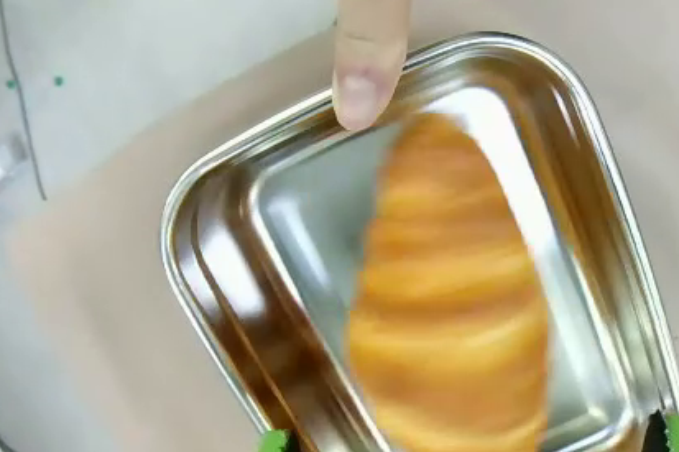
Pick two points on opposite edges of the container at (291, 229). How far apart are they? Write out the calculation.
Actual size ~ 12.7 cm
Opposite edges: (239, 397), (648, 260)
Size in the image = sqrt((648 - 239)**2 + (397 - 260)**2) = 431 px
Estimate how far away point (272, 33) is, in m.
1.01
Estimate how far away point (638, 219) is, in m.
0.21
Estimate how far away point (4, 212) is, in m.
1.09
